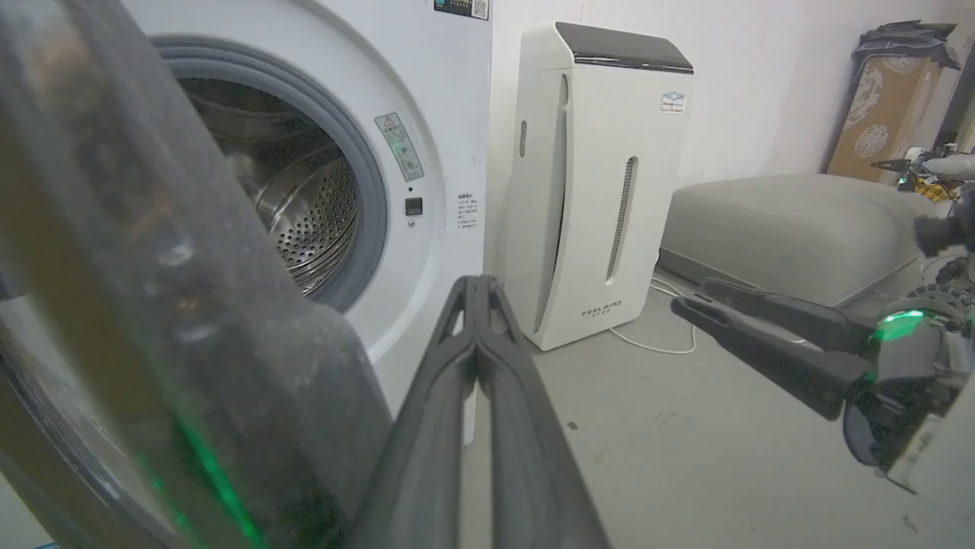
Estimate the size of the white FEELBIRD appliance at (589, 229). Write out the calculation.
Physical size ~ 73.0 cm
Endpoints: (579, 338), (610, 29)
Size in the image = sqrt((610 - 579)**2 + (338 - 29)**2) = 311 px
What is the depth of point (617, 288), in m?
0.987
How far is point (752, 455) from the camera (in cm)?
69.6
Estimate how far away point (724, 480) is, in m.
0.649
